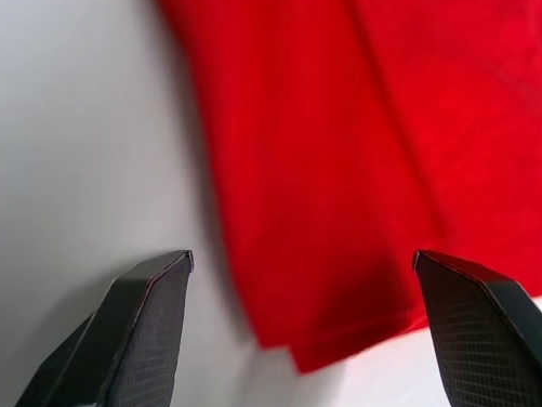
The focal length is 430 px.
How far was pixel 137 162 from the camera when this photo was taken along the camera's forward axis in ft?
0.328

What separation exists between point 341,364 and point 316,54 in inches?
3.29

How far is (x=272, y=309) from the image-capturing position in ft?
0.329

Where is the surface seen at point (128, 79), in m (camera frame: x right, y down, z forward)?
(-0.035, -0.030, 0.105)

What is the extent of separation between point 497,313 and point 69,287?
81mm

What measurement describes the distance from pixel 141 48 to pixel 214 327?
7.1cm

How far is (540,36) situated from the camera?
6.74 inches

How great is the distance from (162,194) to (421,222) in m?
0.070

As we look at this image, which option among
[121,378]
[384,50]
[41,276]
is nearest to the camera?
[121,378]

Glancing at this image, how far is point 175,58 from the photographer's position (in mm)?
109

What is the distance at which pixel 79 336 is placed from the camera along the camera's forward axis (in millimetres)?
65

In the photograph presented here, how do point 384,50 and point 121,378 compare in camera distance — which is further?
point 384,50

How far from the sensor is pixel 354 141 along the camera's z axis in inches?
4.64

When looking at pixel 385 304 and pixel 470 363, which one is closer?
pixel 470 363

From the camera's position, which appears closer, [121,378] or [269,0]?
[121,378]

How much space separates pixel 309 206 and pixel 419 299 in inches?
1.46

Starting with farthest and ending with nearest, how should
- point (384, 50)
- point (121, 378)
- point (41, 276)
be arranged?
point (384, 50)
point (41, 276)
point (121, 378)

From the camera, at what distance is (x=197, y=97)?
108 millimetres

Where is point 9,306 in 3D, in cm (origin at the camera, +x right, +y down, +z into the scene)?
(-5.1, 2.0, 8.3)

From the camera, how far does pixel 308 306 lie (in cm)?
10.3

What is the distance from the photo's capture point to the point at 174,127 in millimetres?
105

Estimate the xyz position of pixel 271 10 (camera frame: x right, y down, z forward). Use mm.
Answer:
(0, -53, 117)

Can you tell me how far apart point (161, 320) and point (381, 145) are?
77 millimetres
